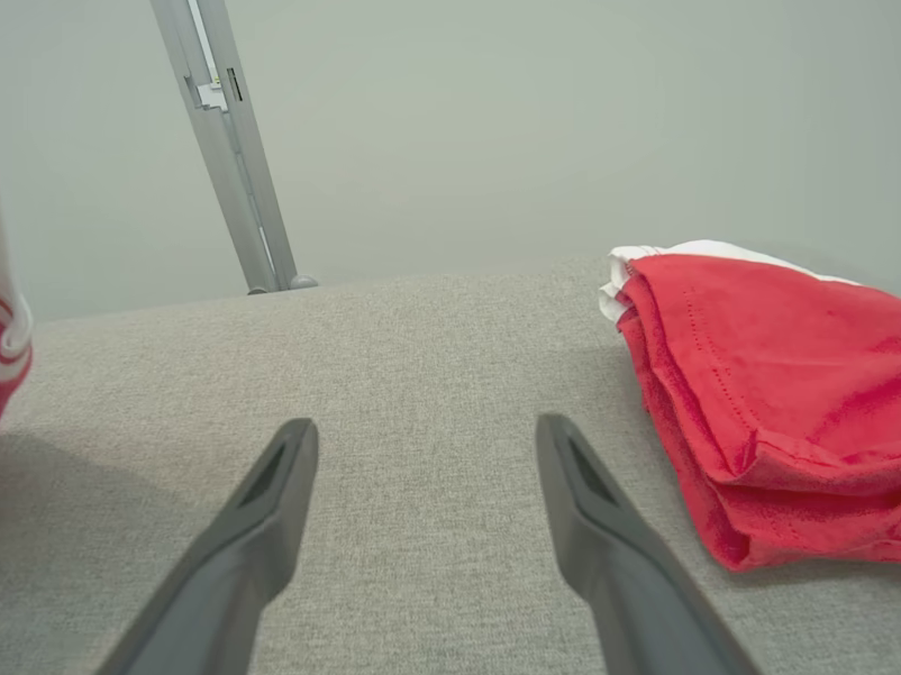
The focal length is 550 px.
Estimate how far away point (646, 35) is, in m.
0.619
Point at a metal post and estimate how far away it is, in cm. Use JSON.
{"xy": [229, 131], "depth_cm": 67.7}
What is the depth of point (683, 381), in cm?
21.9
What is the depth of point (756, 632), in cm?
17.7
